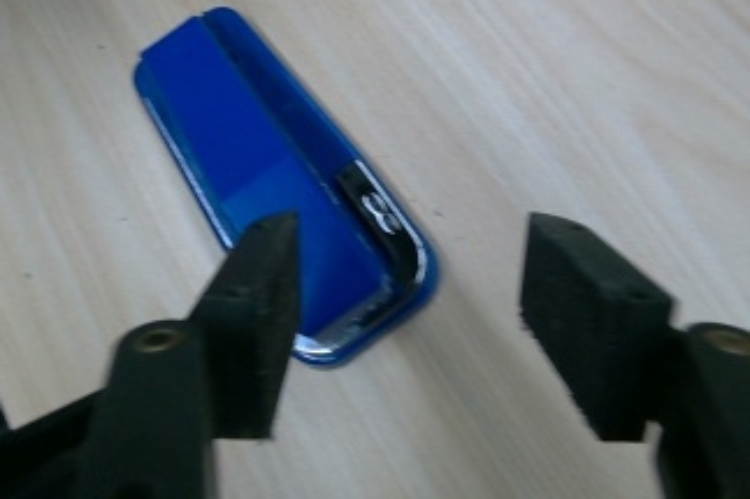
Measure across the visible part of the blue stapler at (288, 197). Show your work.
Real size ≈ 13.0 cm
Endpoints: (172, 33), (383, 330)
Size in pixels = √((383 - 172)² + (330 - 33)²) = 364 px
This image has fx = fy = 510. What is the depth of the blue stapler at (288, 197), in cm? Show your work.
Distance = focal length · real size / size in pixels = 510 · 13.0 / 364 = 18.2 cm
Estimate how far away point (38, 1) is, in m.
0.213
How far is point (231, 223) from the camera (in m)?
0.167
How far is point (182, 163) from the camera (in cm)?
17.7
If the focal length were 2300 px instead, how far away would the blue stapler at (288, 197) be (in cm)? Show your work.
Distance = focal length · real size / size in pixels = 2300 · 13.0 / 364 = 82.1 cm
